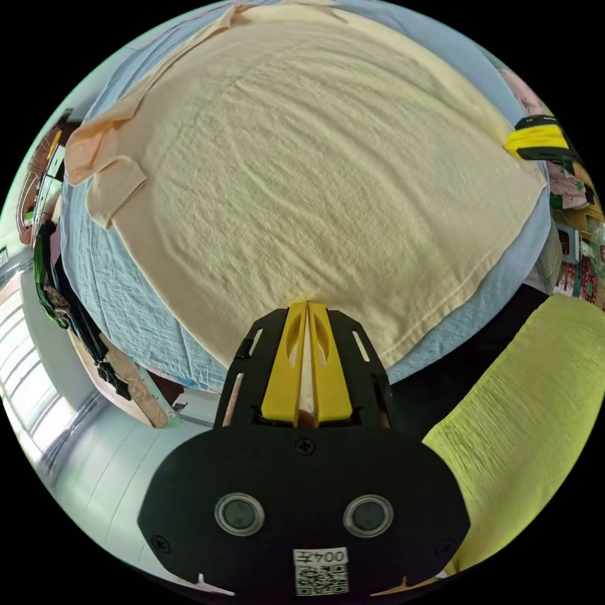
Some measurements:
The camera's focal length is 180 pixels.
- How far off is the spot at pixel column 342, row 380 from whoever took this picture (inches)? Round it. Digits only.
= 3
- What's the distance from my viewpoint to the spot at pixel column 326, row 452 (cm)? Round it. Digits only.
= 4
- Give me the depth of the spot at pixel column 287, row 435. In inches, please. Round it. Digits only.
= 2
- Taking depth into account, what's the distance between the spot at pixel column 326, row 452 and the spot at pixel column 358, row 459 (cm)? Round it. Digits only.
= 1
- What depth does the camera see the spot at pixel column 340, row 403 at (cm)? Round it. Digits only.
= 6
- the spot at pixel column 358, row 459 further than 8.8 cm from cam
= no
